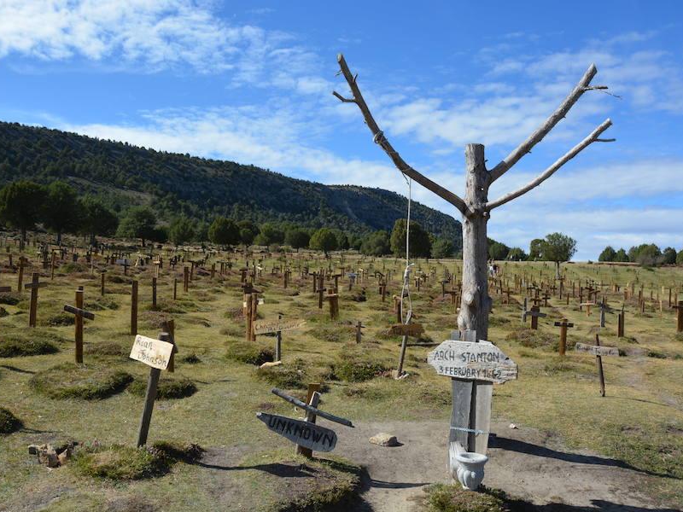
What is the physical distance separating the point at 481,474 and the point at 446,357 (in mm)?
1720

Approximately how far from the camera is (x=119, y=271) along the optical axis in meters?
42.3

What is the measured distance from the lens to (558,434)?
11.3 m

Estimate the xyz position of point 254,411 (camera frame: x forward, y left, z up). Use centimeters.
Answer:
(1191, 198, -357)

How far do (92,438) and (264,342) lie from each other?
11.1 meters

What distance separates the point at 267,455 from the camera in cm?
895

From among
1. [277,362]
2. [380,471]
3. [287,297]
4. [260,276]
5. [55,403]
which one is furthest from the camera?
[260,276]

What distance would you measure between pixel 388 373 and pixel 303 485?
27.6ft

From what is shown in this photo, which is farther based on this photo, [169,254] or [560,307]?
[169,254]

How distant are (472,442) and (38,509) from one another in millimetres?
6167

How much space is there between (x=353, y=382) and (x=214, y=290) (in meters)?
23.6

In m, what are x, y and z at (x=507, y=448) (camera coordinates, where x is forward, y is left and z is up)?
(10.43, -3.31, -3.84)

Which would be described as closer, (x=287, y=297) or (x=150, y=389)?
(x=150, y=389)

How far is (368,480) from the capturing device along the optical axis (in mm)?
8841

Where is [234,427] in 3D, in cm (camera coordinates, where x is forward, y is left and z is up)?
(1089, 224, -358)

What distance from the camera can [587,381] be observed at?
16244 millimetres

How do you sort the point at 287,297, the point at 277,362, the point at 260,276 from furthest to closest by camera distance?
the point at 260,276, the point at 287,297, the point at 277,362

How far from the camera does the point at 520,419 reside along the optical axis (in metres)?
12.2

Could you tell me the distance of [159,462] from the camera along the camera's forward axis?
8.29 m

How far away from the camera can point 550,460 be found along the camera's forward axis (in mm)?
9904

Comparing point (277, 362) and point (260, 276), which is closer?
point (277, 362)

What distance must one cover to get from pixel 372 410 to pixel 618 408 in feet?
19.8

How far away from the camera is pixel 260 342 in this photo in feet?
67.0
